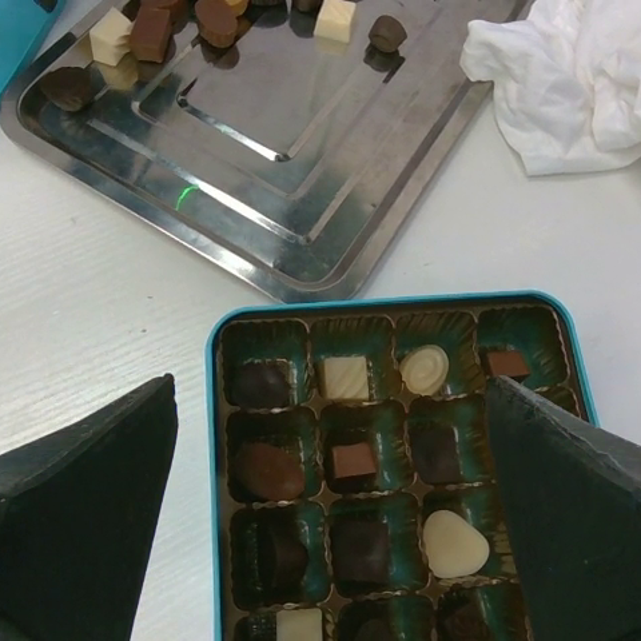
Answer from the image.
<question>Sideways adjustment for the tray at [269, 146]?</question>
<answer>4.2 cm left.</answer>
<question>The tray at [269, 146]: still ahead of the fingertips after they advance 50 cm in the direction they face? Yes or no?</question>
<answer>No.</answer>
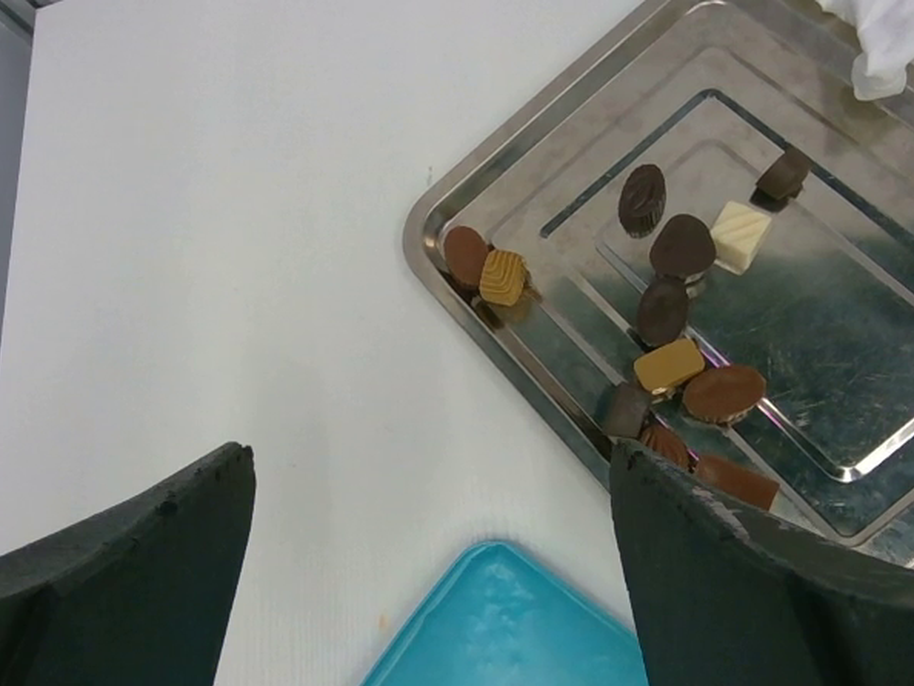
<question>Sideways adjustment for the tray at [900, 308]?</question>
<answer>22.6 cm right.</answer>
<question>The tray at [900, 308]: still ahead of the fingertips after they advance 30 cm in the direction they face? Yes or no?</question>
<answer>No.</answer>
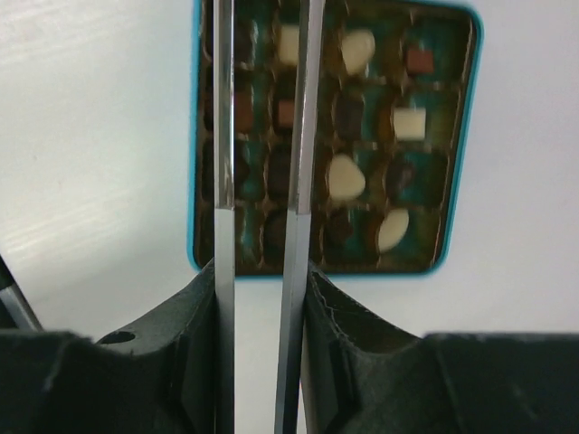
<question>Sideways adjustment for the tray at [393, 99]?</question>
<answer>8.9 cm right.</answer>
<question>The tray at [393, 99]: still ahead of the fingertips after they advance 20 cm in the direction they face? Yes or no?</question>
<answer>No.</answer>
